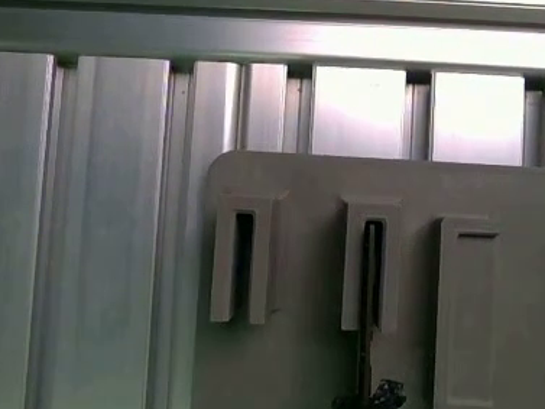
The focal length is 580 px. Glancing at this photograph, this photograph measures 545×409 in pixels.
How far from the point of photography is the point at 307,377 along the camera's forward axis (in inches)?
7.18

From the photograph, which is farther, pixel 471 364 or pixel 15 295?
pixel 15 295

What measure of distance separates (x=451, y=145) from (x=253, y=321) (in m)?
0.085

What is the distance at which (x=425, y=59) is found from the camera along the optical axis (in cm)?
18.5

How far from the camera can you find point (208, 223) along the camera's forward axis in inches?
7.36

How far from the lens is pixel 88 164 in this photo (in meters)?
0.194

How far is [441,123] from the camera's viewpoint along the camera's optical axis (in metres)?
0.184

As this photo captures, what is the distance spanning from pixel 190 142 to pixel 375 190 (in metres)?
0.063

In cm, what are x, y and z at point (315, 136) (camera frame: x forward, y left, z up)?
(18.7, -1.4, 2.2)

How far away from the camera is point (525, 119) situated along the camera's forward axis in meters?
0.184

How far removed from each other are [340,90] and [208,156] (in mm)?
48

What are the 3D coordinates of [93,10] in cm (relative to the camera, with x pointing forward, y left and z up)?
(19.4, 6.0, 6.5)

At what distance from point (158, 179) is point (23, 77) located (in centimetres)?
5.7

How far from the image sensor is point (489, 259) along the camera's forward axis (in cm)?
16.9

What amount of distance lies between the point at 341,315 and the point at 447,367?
3.5 centimetres

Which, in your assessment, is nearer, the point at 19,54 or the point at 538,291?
the point at 538,291

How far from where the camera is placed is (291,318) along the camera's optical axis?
183 millimetres

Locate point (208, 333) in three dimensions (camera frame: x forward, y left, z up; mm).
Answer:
(186, 20, -40)

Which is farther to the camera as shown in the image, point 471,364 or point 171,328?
point 171,328

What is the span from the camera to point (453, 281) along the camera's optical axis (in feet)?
0.552

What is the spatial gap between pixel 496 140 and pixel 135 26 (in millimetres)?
126
